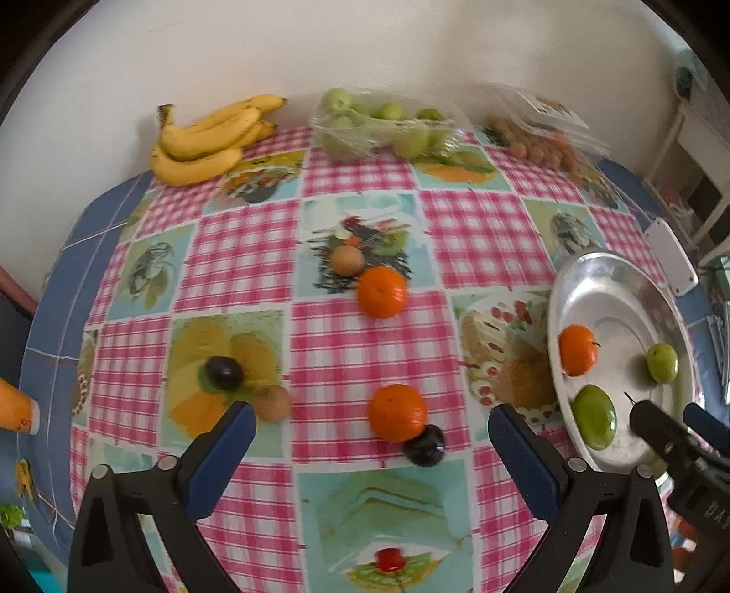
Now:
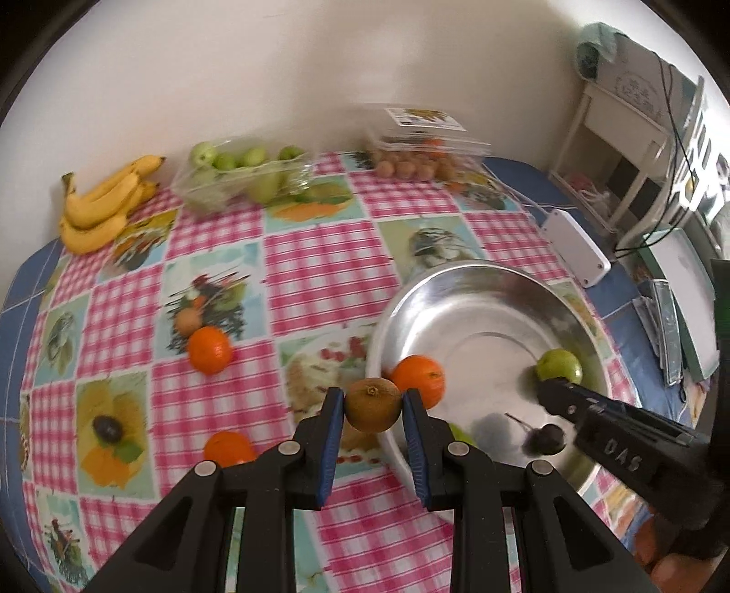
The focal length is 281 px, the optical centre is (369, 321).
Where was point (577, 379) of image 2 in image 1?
[674, 374]
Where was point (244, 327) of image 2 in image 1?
[411, 275]
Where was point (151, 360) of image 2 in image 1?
[290, 297]
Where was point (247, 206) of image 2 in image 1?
[391, 159]
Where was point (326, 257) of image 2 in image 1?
[484, 221]
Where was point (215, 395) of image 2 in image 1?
[379, 342]
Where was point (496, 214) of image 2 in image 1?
[611, 212]
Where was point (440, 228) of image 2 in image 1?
[573, 215]
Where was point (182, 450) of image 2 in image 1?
[332, 402]
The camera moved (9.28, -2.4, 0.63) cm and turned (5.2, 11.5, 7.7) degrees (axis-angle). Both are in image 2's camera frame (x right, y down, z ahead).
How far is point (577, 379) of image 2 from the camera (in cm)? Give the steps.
Match in image 1: (674, 374)
Lens distortion: too large to triangulate
Depth by eye ~ 19.5 cm
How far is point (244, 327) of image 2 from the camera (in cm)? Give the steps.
Match in image 1: (411, 275)
Lens distortion: too large to triangulate
Depth by eye ~ 22.7 cm
